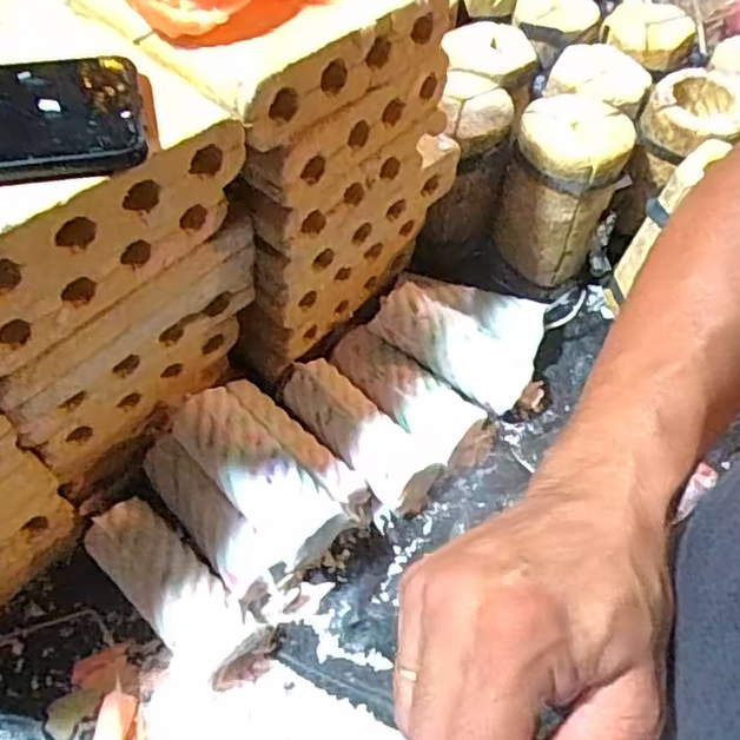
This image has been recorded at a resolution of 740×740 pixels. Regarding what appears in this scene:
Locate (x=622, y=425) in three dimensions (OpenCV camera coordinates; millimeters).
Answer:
(104, 23, 284)

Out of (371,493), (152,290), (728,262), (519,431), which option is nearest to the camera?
(728,262)

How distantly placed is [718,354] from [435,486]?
0.304 meters

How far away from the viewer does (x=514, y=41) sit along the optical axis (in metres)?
0.643

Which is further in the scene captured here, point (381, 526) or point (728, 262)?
point (381, 526)

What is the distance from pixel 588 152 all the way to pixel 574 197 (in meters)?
0.037

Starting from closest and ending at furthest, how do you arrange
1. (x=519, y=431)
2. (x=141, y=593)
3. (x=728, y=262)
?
1. (x=728, y=262)
2. (x=141, y=593)
3. (x=519, y=431)

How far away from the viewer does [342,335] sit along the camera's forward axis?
597 mm

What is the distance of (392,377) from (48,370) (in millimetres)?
272

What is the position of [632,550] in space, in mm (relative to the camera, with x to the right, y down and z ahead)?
(91, 63, 239)

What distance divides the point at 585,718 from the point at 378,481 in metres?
0.317

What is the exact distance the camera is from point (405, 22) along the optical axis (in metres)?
0.394

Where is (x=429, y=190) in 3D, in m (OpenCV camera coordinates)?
(0.046, -0.140, 0.537)

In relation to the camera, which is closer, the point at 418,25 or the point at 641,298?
the point at 641,298

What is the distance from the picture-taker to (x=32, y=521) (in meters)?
0.476

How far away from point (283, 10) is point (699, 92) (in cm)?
40.3

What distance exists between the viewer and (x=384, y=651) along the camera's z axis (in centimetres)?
49.1

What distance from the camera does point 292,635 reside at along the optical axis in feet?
1.624

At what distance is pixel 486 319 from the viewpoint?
58.7cm

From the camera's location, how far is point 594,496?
0.262m

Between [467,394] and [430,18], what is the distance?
11.13 inches

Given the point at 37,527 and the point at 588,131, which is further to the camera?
the point at 588,131

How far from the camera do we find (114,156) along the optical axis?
304mm
